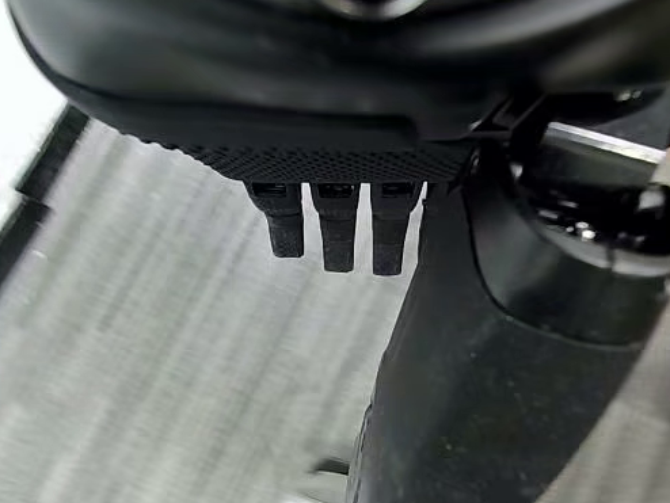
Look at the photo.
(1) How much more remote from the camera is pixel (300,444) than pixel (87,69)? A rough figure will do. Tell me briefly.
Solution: 48 cm, approximately.
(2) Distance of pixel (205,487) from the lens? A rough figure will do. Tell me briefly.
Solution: Roughly 54 cm.
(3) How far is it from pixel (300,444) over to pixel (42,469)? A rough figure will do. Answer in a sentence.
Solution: It comes to 35 cm.
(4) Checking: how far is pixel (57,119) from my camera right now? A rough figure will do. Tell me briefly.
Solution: Roughly 66 cm from the viewpoint.
